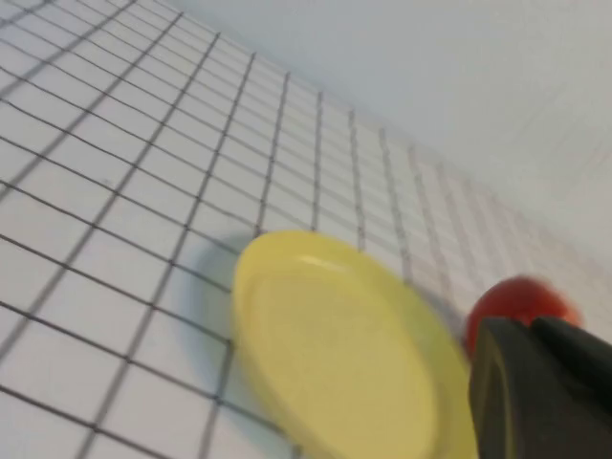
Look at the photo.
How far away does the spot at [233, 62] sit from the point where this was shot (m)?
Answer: 0.653m.
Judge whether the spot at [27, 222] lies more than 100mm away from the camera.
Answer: Yes.
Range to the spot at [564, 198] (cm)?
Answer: 79.2cm.
